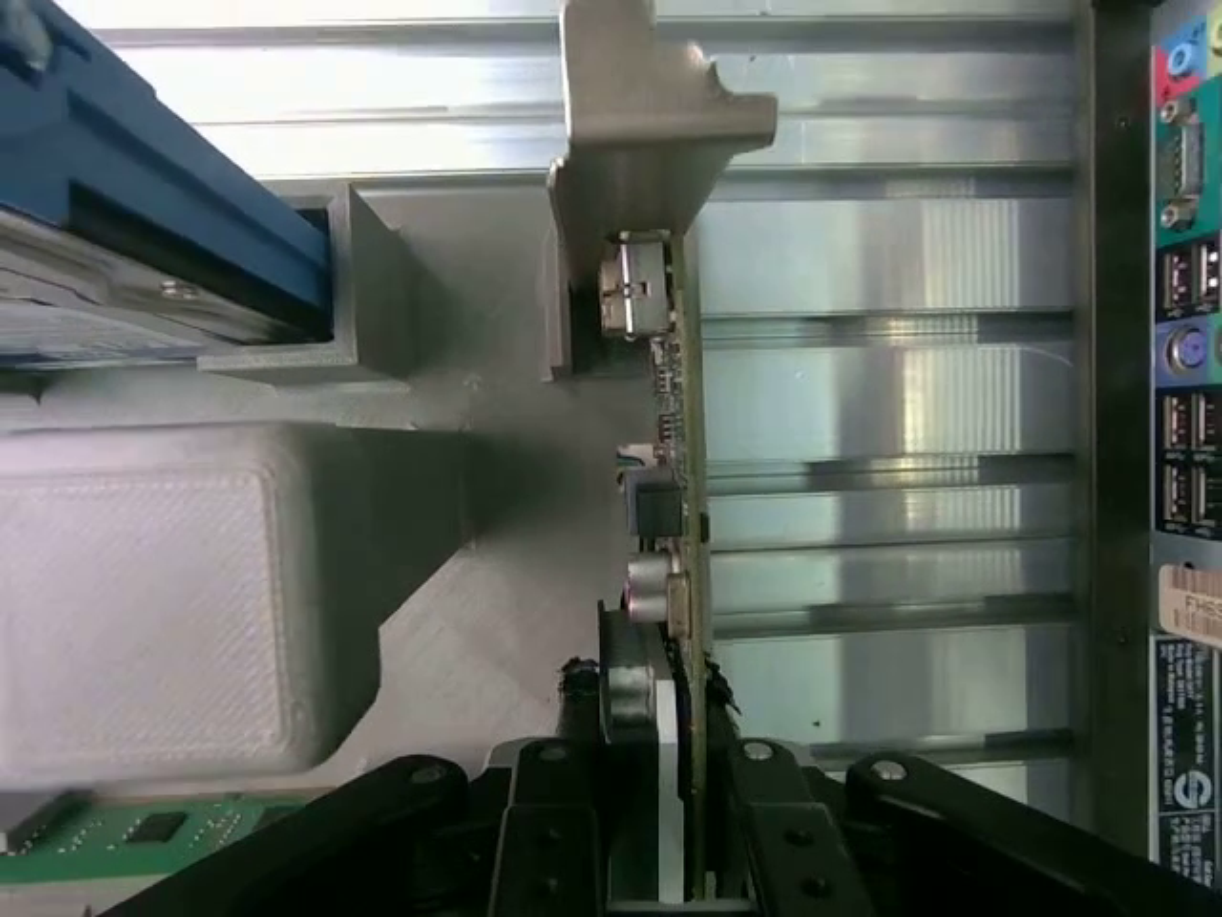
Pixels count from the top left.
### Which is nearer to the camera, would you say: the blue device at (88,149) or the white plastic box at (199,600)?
the white plastic box

